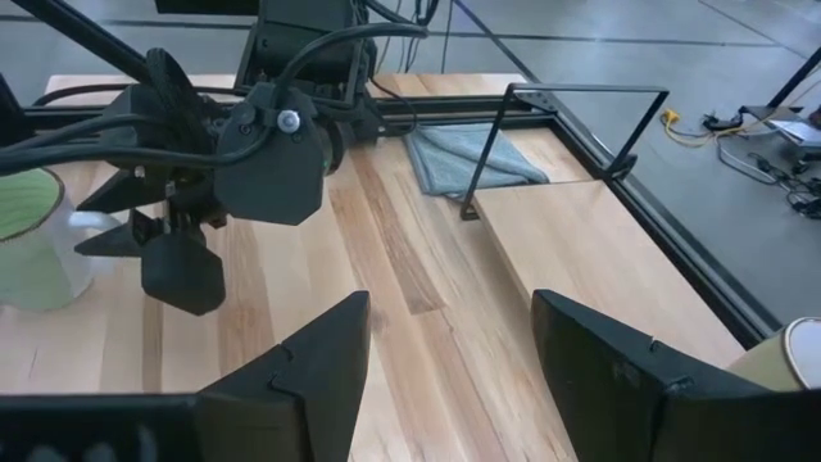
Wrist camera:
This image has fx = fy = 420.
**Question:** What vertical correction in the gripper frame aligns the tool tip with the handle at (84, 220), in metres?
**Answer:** down 0.05 metres

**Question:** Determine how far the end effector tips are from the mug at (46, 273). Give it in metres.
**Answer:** ~0.37 metres

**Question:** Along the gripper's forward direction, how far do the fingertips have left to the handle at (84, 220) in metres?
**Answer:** ~0.20 metres

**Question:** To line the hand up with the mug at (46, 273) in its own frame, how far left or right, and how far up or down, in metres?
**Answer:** left 0.30 metres, then down 0.09 metres

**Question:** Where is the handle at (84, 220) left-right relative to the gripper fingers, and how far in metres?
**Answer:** left 0.26 metres

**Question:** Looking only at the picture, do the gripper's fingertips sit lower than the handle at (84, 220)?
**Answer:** yes

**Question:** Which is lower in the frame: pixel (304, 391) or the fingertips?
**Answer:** pixel (304, 391)

